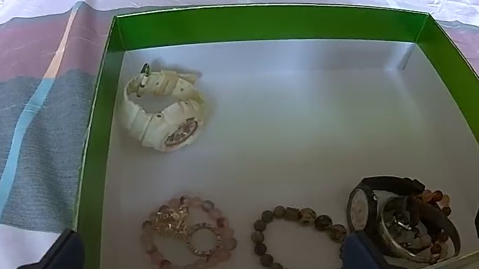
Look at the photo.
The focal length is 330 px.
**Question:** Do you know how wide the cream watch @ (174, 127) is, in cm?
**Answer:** approximately 5.6 cm

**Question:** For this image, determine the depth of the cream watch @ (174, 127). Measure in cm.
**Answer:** approximately 21.3 cm

